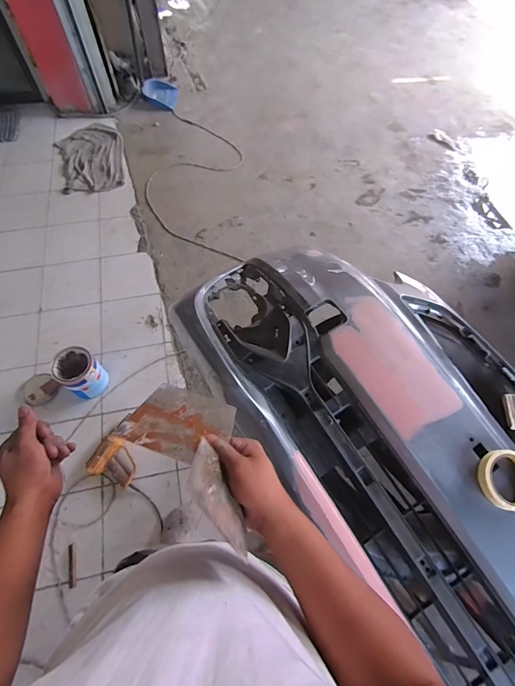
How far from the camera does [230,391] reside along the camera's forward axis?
2.056 ft

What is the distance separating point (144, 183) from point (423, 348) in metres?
2.265

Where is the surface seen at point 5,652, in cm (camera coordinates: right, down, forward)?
(-27.4, 33.8, 37.3)

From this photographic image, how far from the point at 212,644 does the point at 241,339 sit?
21.19 inches

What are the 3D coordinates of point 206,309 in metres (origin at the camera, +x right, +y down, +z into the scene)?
(-0.124, -0.080, 0.829)

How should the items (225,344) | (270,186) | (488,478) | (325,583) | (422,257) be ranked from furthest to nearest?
(270,186) > (422,257) > (225,344) > (488,478) > (325,583)

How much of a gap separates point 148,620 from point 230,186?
2423mm

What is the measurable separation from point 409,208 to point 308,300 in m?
1.936

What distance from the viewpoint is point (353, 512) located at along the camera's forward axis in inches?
24.47

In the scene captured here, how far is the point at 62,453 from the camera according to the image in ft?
1.542

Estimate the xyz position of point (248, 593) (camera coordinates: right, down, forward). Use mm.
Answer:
(-9, 265, 361)

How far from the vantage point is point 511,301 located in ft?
6.523

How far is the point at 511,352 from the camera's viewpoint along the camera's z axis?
78.74 inches

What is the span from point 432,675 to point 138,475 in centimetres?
130.6

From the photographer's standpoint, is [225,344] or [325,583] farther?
[225,344]

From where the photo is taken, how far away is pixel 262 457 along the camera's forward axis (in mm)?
413

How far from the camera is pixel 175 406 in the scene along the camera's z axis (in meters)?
0.469

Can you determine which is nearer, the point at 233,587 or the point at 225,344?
the point at 233,587

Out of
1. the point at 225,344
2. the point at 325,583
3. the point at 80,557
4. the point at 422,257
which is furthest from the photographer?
the point at 422,257

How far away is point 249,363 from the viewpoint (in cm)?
70.9

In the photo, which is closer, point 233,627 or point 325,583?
point 233,627

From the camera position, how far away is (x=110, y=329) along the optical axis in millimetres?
1792

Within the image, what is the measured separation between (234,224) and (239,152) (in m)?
0.769
